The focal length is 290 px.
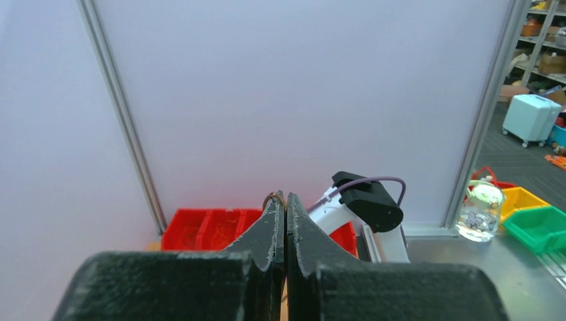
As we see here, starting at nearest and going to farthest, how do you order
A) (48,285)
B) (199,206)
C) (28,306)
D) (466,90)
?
(28,306) → (48,285) → (466,90) → (199,206)

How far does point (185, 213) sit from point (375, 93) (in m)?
0.740

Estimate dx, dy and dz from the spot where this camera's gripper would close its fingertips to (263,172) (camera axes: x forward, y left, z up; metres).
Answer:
(0.790, 0.079, -0.014)

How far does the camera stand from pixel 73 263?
0.654m

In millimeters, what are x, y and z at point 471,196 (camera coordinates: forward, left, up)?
(918, -588, -108)

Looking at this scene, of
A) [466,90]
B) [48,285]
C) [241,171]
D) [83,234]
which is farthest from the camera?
[241,171]

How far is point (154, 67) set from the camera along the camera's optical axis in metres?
0.775

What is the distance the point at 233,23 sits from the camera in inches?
28.05

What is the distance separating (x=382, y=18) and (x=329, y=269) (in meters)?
0.790

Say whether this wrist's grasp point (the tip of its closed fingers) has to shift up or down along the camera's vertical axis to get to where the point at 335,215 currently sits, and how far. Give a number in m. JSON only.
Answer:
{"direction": "down", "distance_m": 0.077}

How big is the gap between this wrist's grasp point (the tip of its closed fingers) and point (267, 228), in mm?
56

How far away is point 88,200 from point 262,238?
790 millimetres

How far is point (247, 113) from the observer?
0.836m

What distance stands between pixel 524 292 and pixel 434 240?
0.255 metres

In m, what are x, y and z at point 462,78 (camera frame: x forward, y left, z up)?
(0.765, -0.465, 0.226)

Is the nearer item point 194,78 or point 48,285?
point 48,285

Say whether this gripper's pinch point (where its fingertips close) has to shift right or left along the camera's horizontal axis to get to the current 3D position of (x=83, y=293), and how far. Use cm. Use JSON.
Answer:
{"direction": "left", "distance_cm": 2.1}

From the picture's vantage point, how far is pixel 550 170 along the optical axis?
269.8 cm

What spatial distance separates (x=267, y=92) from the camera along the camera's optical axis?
2.632 ft

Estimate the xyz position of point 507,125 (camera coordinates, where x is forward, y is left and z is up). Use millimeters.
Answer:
(3231, -2483, 427)

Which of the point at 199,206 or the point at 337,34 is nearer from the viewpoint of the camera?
the point at 337,34

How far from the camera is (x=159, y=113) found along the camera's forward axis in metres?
0.843

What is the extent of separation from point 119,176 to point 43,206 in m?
0.252

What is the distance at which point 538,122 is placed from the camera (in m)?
2.944

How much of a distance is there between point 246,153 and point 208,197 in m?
0.229

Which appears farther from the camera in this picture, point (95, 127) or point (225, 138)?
point (225, 138)

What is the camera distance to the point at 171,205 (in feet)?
3.348
